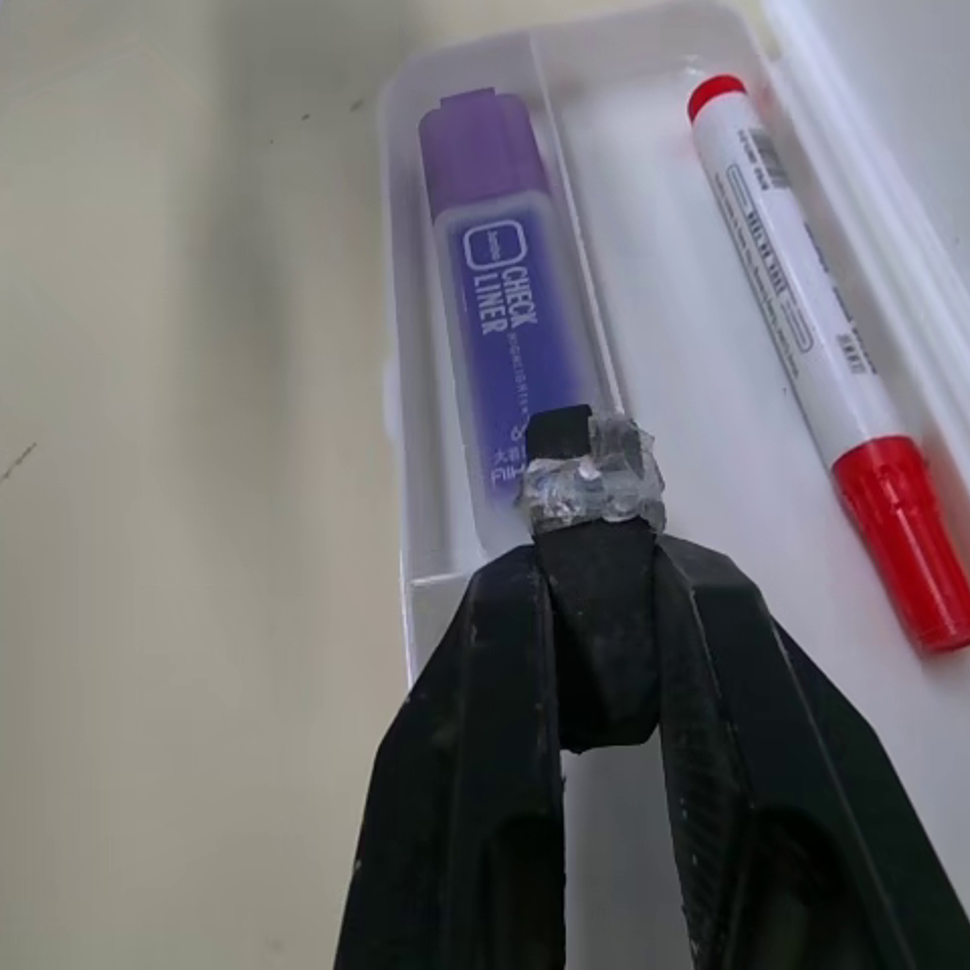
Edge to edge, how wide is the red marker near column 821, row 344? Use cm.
1.4 cm.
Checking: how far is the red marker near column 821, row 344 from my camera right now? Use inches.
5.7 in.
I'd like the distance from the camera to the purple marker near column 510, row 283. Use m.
0.147 m.
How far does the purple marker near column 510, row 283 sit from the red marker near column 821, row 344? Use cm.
5.8 cm.
